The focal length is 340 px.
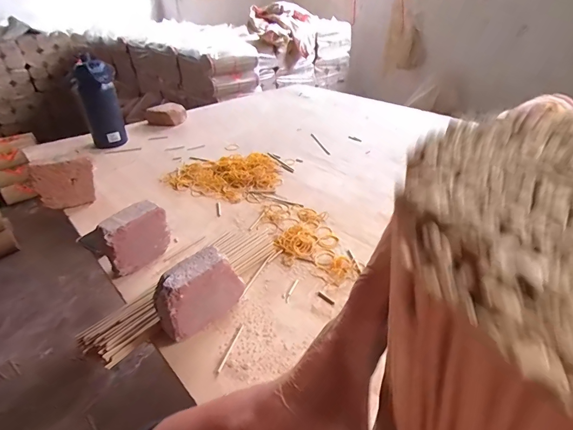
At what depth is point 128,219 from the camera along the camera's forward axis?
0.558 m

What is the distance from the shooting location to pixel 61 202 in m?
0.763

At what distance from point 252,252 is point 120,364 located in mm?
989

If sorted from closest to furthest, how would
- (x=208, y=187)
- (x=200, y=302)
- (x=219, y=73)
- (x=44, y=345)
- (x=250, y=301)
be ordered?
(x=200, y=302) → (x=250, y=301) → (x=208, y=187) → (x=44, y=345) → (x=219, y=73)

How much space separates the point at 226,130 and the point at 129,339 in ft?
2.756

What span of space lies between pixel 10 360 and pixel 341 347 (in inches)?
65.25

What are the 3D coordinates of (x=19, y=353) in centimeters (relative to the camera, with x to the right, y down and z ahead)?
(-104.1, 54.1, 133.5)

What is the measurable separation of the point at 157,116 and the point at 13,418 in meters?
1.120

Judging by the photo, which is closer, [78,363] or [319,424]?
[319,424]

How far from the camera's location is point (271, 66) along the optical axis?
272.9 centimetres

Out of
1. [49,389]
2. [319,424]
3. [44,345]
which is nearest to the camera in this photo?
[319,424]

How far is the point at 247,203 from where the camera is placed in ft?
2.615

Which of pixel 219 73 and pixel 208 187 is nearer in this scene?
pixel 208 187

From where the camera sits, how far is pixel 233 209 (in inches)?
30.77

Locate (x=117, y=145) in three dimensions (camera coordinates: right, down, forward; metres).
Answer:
(-0.534, -0.221, 1.081)

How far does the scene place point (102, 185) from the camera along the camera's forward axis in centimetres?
90.3

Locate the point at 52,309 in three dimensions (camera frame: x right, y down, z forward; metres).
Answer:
(-1.041, 0.419, 1.519)

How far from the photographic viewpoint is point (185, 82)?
230.1 cm

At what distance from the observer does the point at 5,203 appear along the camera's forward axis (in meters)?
2.152

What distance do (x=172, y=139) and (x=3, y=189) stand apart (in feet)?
5.606

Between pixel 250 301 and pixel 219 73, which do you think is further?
pixel 219 73

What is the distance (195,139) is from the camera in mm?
1122

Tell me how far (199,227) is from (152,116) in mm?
717
